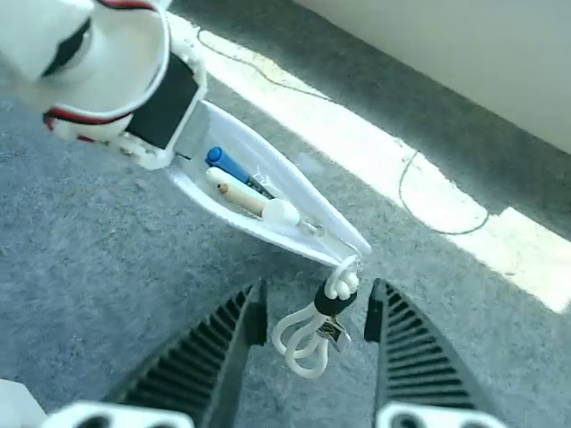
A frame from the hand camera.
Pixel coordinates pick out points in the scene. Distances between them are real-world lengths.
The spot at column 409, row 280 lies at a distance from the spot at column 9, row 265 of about 35.5 cm.
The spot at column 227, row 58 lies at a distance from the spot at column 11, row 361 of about 37.8 cm.
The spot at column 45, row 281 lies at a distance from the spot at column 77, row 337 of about 6.1 cm.
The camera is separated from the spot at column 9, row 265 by 35.1 cm.
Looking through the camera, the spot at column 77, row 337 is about 32.7 cm away.
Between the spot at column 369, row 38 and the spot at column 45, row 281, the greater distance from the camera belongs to the spot at column 369, row 38.
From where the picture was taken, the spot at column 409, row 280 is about 36.9 cm away.
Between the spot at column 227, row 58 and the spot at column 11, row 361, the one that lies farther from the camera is the spot at column 227, row 58.
